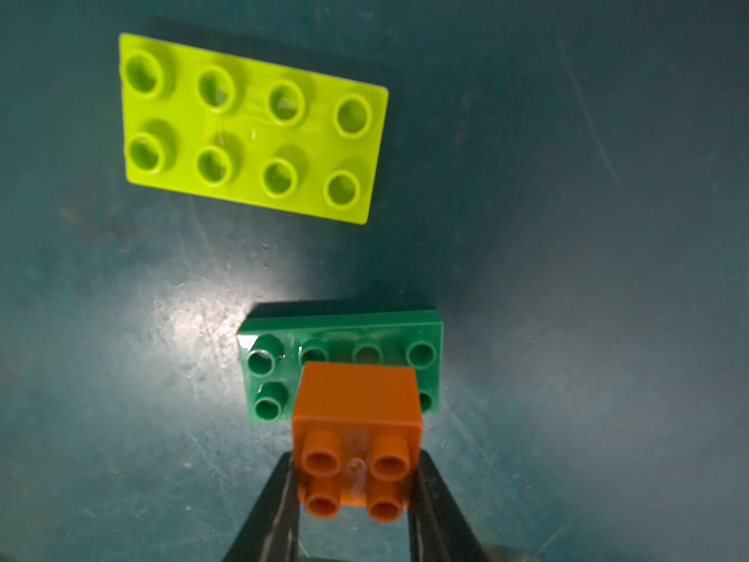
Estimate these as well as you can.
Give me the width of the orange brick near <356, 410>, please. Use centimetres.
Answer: 3.1
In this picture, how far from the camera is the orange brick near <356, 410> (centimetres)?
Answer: 7.9
